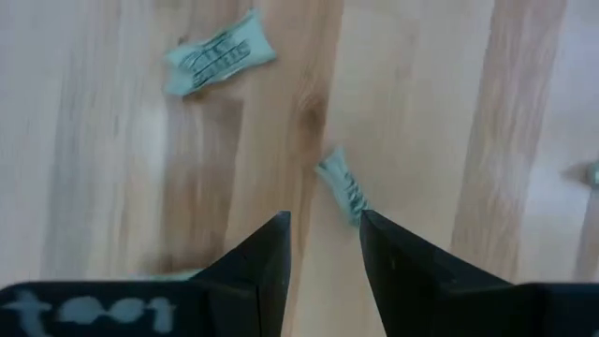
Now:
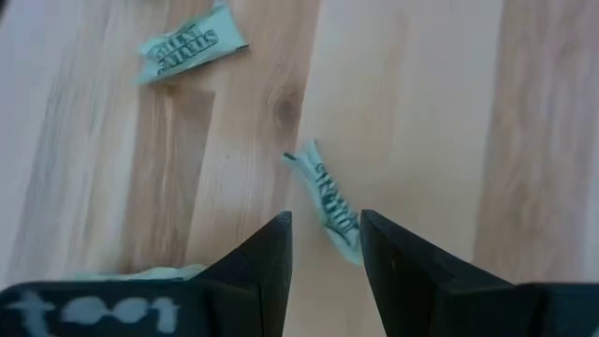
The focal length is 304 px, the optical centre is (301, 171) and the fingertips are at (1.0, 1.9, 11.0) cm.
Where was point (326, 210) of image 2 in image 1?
[353, 212]
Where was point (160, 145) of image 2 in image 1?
[192, 151]
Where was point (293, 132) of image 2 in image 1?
[318, 139]
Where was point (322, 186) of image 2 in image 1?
[351, 193]
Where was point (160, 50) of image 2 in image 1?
[195, 62]
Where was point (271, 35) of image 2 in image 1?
[297, 45]
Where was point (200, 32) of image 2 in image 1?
[234, 44]
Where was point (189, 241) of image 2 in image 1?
[226, 240]
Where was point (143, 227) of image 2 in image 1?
[182, 226]
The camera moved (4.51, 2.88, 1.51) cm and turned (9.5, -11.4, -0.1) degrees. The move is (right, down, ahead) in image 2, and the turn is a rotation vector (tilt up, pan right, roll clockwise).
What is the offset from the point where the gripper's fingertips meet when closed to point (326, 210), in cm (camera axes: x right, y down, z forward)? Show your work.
Same point in image 1: (353, 212)
Lens distortion: small
With the camera's turn undone = (353, 212) rotated by (-9.5, 11.4, 0.1) degrees = (422, 269)
Disparity in x = 422 - 326 = 96 px
Pixels from centre = 422 - 301 = 121 px
Depth = (focal length * move right - pixels from centre * move ahead) / disparity = (304 * 4.51 - 121 * 1.51) / 96 = (1371.04 - 182.71) / 96 = 1188.33 / 96 = 12.4 cm
Right of the camera = (x - centre x) * depth / focal length = (326 - 301) * 12.4 / 304 = 1.0 cm
Down from the camera = (y - centre y) * depth / focal length = (210 - 171) * 12.4 / 304 = 1.6 cm
From the fingertips = (right, down, depth) - fingertips = (1.0, 1.6, 12.4) - (1.0, 1.9, 11.0) = (0.0, -0.3, 1.4) cm
Is that point where the fingertips would close? maybe
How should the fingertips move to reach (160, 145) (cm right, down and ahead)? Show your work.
Same point in image 1: (192, 151)
Lens distortion: small
With the camera's turn undone = (192, 151) rotated by (-9.5, 11.4, 0.1) degrees = (256, 201)
Disparity in x = 256 - 160 = 96 px
Pixels from centre = 256 - 301 = -45 px
Depth = (focal length * move right - pixels from centre * move ahead) / disparity = (304 * 4.51 - (-45) * 1.51) / 96 = (1371.04 - (-67.95)) / 96 = 1438.99 / 96 = 15.0 cm
Right of the camera = (x - centre x) * depth / focal length = (160 - 301) * 15.0 / 304 = -7.0 cm
Down from the camera = (y - centre y) * depth / focal length = (145 - 171) * 15.0 / 304 = -1.3 cm
From the fingertips = (right, down, depth) - fingertips = (-7.0, -1.3, 15.0) - (1.0, 1.9, 11.0) = (-8.0, -3.2, 4.0) cm
Is that point where the fingertips would close? no
